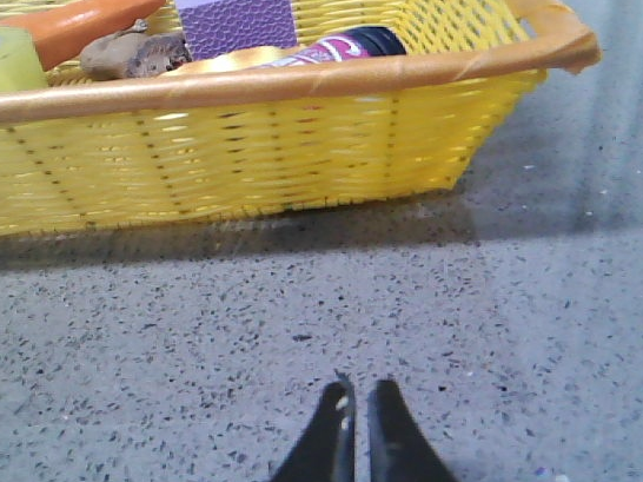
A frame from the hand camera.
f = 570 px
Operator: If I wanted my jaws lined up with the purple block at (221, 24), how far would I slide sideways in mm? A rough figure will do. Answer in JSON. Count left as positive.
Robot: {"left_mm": 67}
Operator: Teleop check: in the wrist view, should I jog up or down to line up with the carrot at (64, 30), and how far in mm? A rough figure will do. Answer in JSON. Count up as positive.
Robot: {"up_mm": 81}
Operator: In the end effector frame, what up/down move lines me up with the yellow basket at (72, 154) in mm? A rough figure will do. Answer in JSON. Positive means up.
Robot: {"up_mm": 37}
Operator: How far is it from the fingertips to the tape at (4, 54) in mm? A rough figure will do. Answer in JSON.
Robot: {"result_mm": 269}
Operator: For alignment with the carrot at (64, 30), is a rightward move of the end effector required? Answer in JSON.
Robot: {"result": false}
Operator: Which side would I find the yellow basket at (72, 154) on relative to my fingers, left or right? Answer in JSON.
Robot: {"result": "left"}
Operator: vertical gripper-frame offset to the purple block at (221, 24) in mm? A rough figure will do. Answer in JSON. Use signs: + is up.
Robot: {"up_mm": 83}
